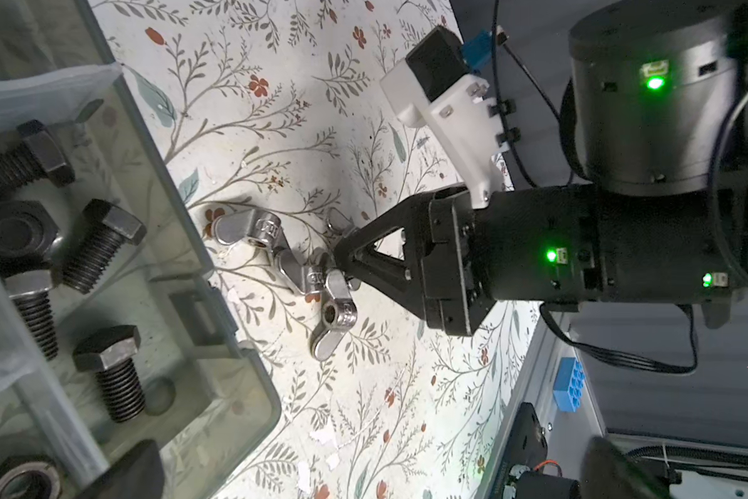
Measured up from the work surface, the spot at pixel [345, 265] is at 1.5 cm.
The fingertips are 14.3 cm off the work surface.
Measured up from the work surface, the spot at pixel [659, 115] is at 19.9 cm.
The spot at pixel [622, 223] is 17.6 cm above the work surface.
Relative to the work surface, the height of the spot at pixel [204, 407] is 0.0 cm.
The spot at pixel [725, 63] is 22.0 cm above the work surface.
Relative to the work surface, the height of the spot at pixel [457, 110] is 11.1 cm.
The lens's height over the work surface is 21.3 cm.
